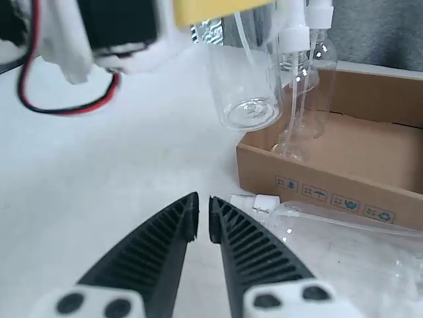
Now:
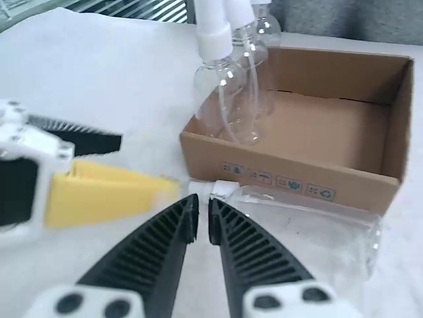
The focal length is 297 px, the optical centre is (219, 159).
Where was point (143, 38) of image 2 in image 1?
[186, 60]
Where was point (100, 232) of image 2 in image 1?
hidden
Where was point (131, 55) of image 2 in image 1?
[175, 75]
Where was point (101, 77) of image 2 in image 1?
[147, 93]
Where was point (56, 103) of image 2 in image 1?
[106, 114]
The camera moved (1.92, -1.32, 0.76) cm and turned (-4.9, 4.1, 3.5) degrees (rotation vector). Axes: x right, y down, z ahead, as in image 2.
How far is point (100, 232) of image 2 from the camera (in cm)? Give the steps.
Match in image 1: hidden, so can't triangulate
Depth by eye ≈ 24.0 cm
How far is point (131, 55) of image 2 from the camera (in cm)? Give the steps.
Match in image 1: (175, 75)
Lens distortion: small
Without the rotation = (175, 75) rotated by (4.9, -4.1, -3.5) degrees = (145, 49)
Parallax in x = 145 − 131 = 14 px
Pixels from centre = 145 − 219 = -74 px
Depth = (focal length × move right − pixels from centre × move ahead) / parallax = (297 × 1.92 − (-74) × 0.76) / 14 = (570.24 − (-56.24)) / 14 = 626.48 / 14 = 44.7 cm
